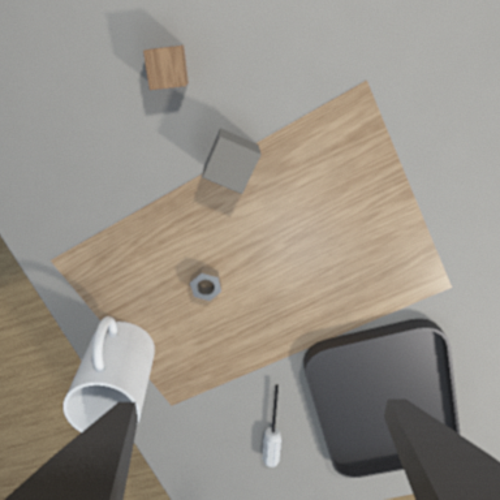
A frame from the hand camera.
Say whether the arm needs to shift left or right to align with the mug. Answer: Should be left.
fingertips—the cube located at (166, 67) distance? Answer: About 0.319 m.
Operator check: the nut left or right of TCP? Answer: Left, I think.
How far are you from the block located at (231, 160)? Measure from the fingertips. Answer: 0.292 m from the fingertips.
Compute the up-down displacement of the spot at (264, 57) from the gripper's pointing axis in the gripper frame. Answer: 0.085 m up.
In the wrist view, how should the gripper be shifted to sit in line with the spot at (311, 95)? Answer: Jog 0.073 m to the right and 0.053 m up.
